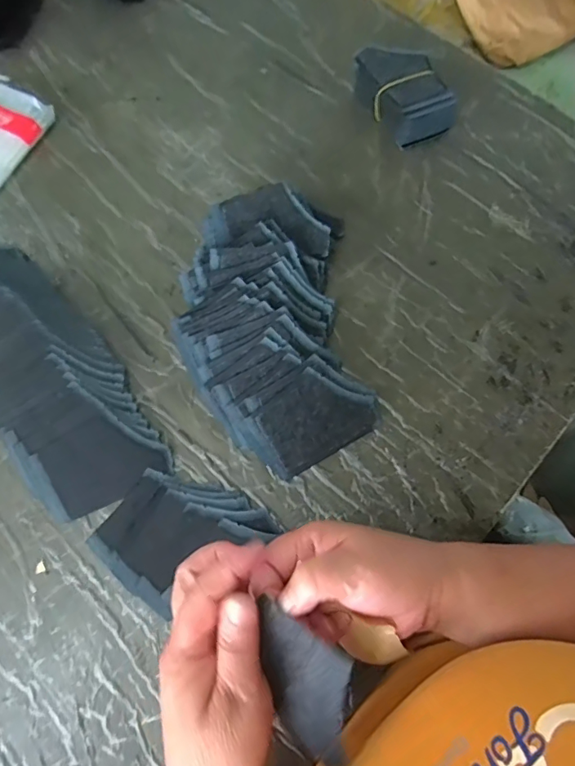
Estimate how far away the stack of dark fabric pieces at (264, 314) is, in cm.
43.1
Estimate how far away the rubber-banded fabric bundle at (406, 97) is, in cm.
54.5
